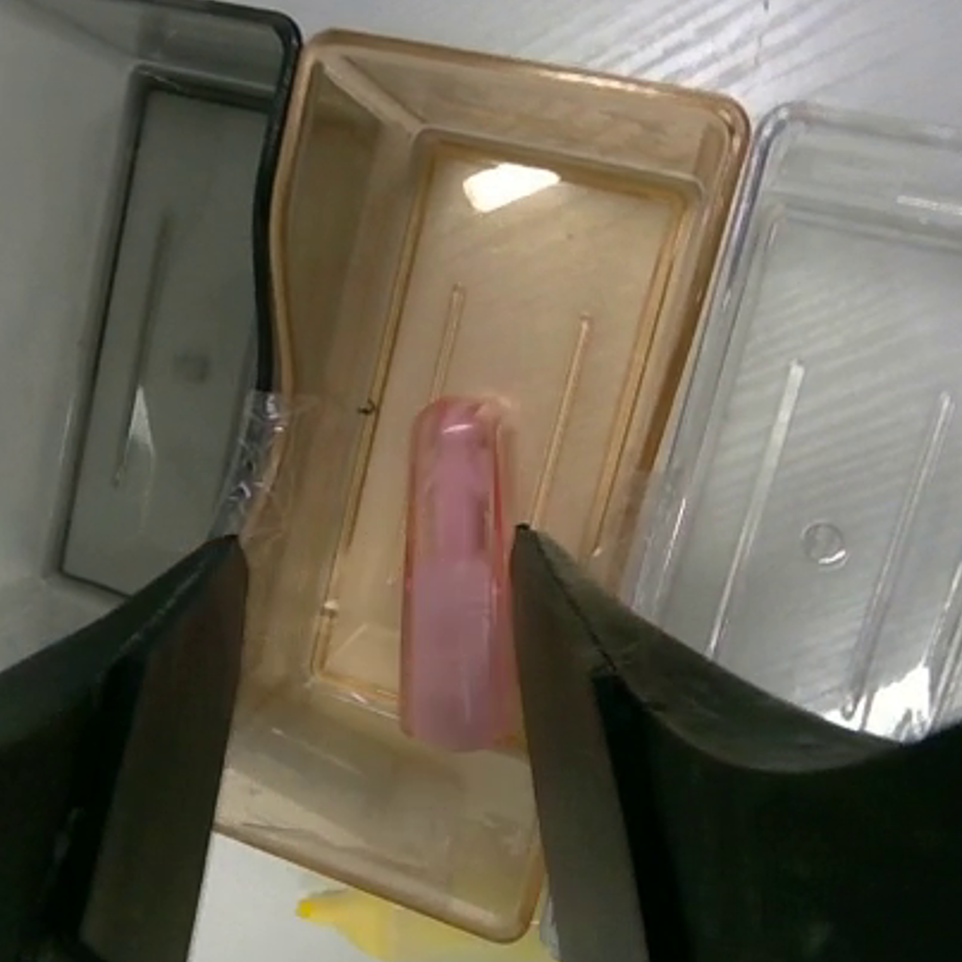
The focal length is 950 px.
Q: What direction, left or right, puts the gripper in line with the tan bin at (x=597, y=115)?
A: right
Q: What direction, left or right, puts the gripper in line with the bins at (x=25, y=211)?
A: left
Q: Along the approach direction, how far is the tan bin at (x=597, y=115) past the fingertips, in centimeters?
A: 7.2
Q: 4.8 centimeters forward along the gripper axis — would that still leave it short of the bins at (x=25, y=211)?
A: Yes.
